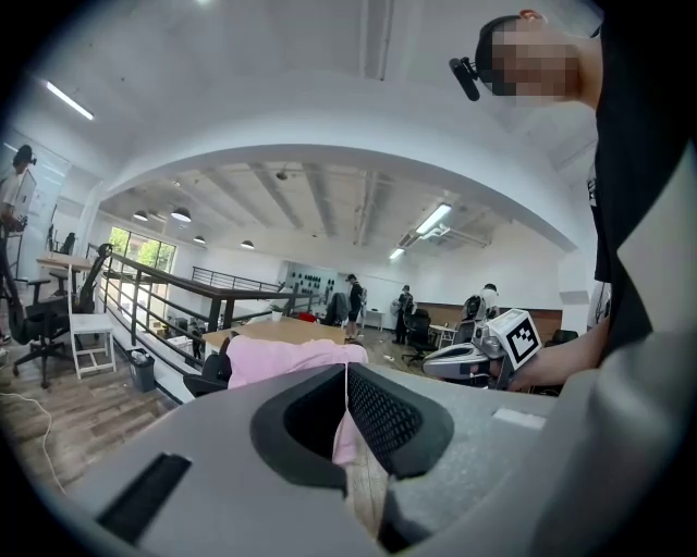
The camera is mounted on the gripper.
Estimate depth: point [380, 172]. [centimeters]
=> 119.7 centimeters
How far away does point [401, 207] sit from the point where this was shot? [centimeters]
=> 372.8 centimeters
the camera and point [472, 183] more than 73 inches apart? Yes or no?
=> No
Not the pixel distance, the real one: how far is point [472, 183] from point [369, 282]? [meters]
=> 4.326 meters
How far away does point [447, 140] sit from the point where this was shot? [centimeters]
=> 102.2 centimeters
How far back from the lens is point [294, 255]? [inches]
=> 210.9 inches
